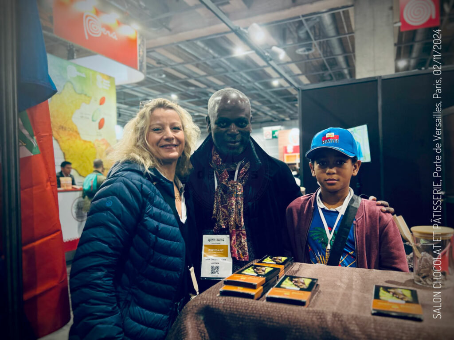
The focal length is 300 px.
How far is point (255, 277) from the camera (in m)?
0.956
